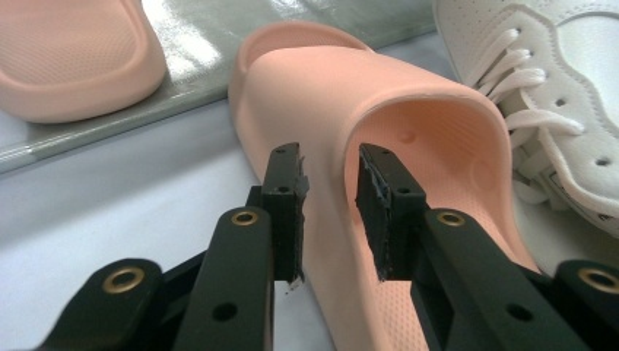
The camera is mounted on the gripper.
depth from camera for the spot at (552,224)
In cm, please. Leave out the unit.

16.8

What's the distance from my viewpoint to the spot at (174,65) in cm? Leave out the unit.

21.2

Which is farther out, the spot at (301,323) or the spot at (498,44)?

spot at (498,44)

